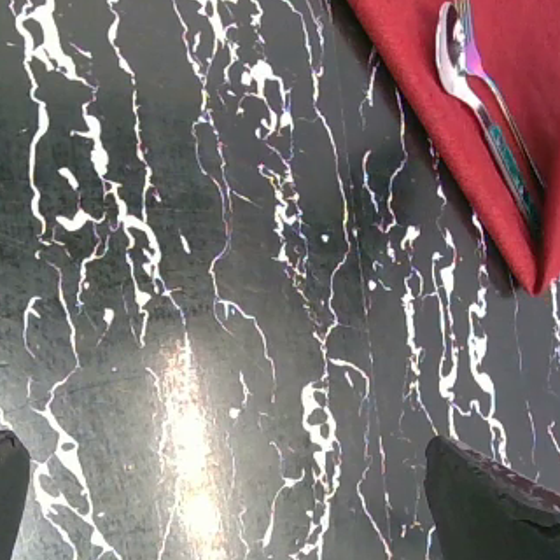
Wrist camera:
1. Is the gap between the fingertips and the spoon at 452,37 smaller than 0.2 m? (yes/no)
no
